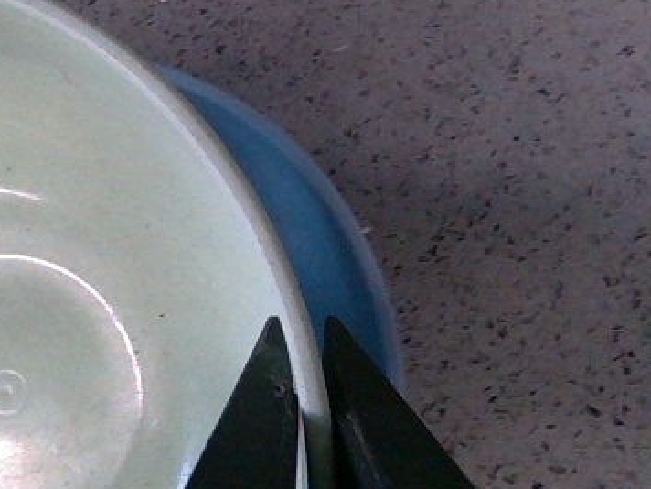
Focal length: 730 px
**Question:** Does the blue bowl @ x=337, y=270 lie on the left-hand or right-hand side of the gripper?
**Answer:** Right.

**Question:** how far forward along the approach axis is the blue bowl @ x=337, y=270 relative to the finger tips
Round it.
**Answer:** Around 2 in.

